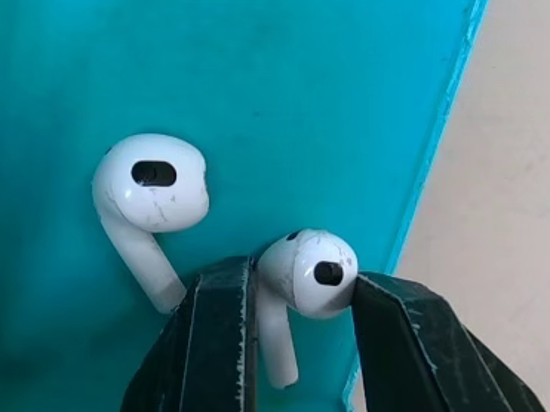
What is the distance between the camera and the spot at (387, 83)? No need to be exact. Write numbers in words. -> One hundred one millimetres.
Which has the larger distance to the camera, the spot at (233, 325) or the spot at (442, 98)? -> The spot at (442, 98).
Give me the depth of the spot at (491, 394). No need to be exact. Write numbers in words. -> Sixty-five millimetres.
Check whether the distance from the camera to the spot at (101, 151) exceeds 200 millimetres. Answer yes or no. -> No.
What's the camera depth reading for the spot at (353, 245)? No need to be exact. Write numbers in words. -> One hundred twelve millimetres.
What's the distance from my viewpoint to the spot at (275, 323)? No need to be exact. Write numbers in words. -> One hundred one millimetres.
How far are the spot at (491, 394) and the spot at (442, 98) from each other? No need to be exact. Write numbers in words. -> Fifty-six millimetres.
